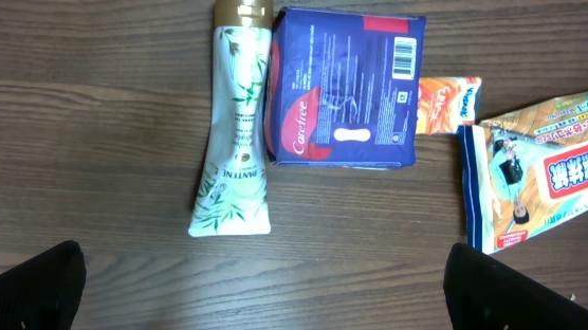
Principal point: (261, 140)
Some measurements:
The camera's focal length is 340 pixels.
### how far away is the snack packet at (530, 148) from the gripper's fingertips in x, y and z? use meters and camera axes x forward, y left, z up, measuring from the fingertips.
(0.229, -0.259, 0.026)

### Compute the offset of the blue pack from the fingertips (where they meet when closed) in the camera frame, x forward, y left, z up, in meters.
(0.177, -0.064, 0.050)

